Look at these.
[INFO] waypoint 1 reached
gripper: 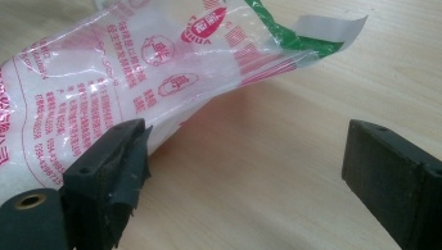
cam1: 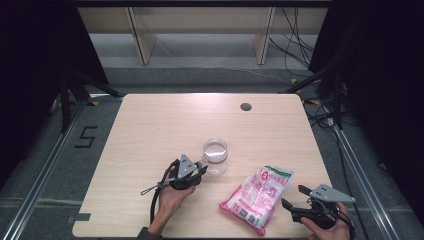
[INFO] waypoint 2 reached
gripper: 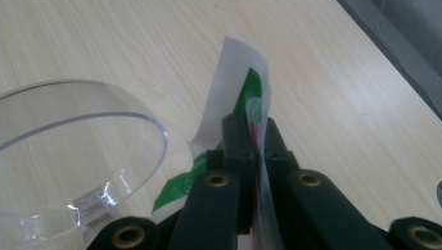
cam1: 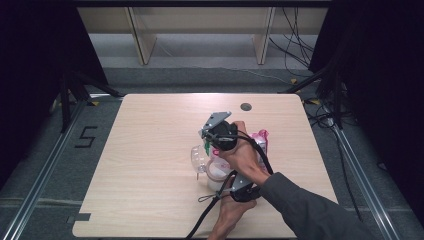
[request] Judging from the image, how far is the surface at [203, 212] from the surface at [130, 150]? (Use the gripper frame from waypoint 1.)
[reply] approximately 8.0 cm
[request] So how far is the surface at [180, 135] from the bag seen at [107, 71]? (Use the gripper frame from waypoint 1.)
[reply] approximately 6.1 cm
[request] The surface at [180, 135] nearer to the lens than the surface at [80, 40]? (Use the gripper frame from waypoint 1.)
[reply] no
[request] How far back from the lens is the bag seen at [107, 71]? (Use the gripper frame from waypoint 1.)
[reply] approximately 14.7 cm
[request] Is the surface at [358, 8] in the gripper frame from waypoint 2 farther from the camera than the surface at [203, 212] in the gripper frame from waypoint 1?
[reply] yes
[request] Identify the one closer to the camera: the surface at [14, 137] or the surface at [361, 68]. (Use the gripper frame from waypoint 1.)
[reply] the surface at [14, 137]
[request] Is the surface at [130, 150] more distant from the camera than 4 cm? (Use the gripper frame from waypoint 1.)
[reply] yes
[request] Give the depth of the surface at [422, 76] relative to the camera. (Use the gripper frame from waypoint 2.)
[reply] approximately 125.3 cm
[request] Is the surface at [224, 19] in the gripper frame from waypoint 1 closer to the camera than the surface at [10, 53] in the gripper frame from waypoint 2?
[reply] yes
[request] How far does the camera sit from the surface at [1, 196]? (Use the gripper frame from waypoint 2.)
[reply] approximately 21.8 cm
